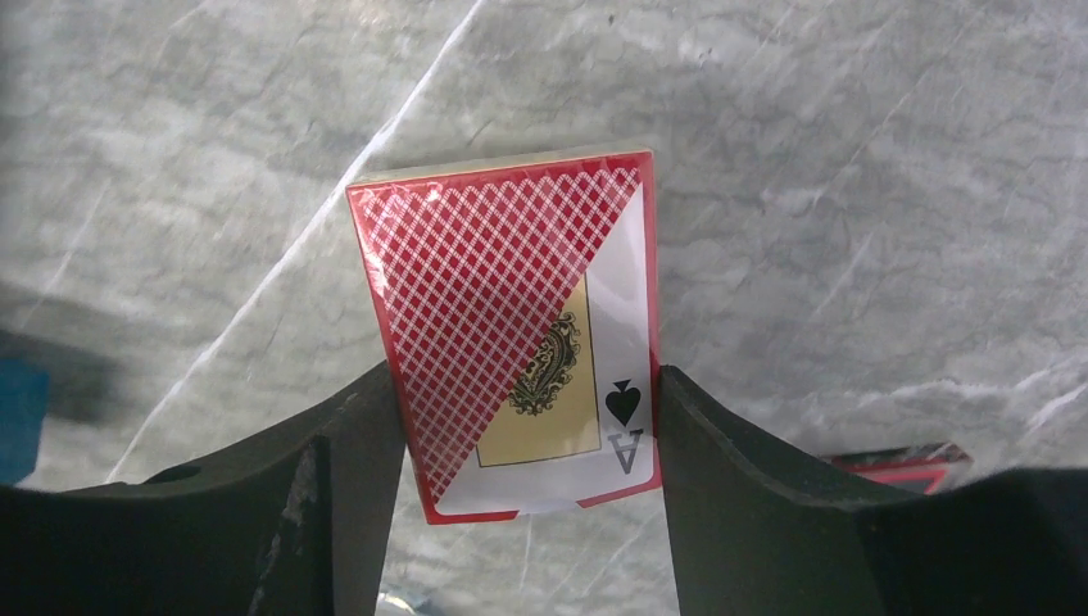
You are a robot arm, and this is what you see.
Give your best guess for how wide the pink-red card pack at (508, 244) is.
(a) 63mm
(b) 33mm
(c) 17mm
(a) 63mm
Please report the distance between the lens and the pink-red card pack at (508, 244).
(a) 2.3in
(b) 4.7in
(b) 4.7in
